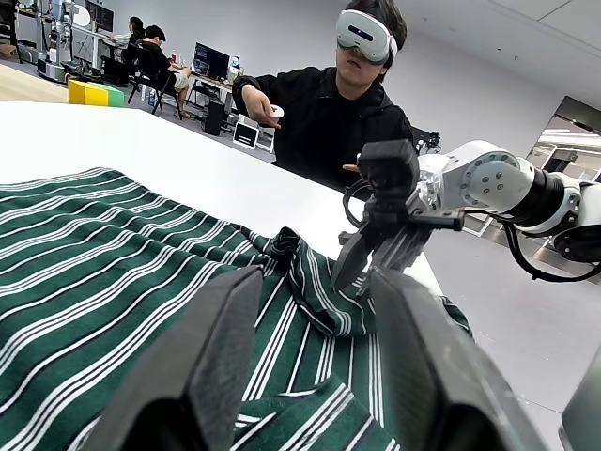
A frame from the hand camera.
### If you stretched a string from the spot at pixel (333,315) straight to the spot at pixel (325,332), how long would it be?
1.6 cm

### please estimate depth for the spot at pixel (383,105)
91.7 cm

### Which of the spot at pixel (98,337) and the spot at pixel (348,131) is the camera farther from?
the spot at pixel (348,131)

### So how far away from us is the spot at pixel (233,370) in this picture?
7.0 cm

